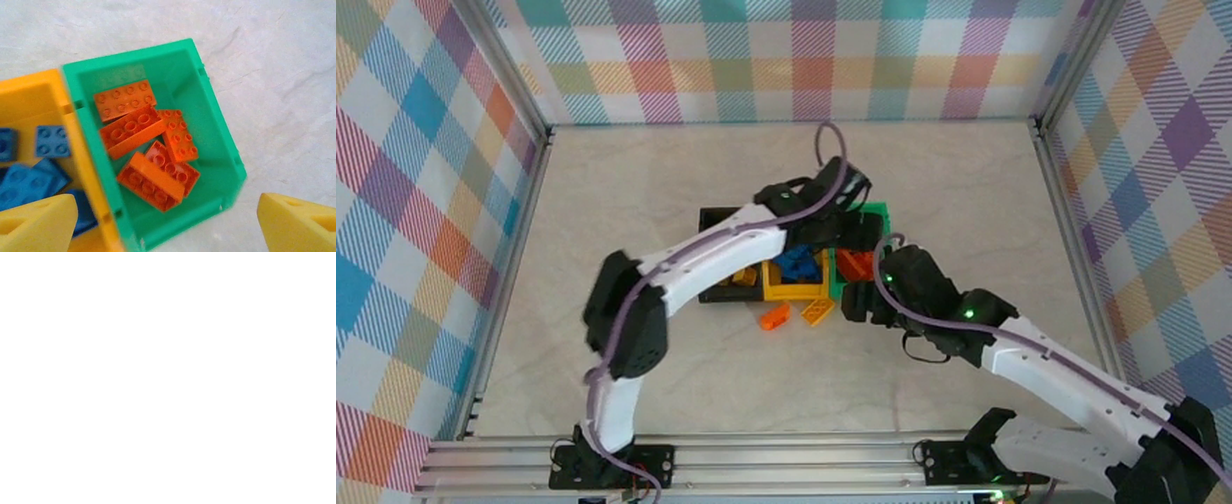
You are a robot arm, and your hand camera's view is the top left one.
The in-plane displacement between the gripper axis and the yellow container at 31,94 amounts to 11 cm to the left and 2 cm up.
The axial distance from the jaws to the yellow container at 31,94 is 9 cm.
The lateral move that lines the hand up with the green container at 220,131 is 5 cm to the right.
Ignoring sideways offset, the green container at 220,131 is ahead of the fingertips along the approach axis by 10 cm.
